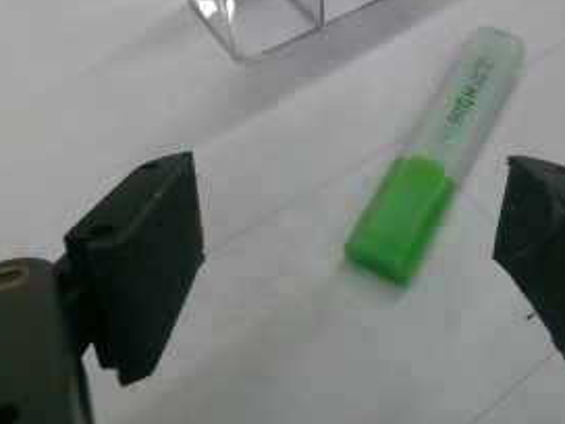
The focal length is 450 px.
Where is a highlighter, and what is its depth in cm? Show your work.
Position in the image: (431, 159)
Edges: (411, 136), (469, 168)
Size in pixels = sqrt((469 - 411)^2 + (168 - 136)^2) = 66 px
Actual size ≈ 2.5 cm
Depth = focal length * actual size / size in pixels = 450 * 2.5 / 66 = 17.0 cm
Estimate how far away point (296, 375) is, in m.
0.138
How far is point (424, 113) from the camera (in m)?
0.175
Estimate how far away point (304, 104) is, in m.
0.189
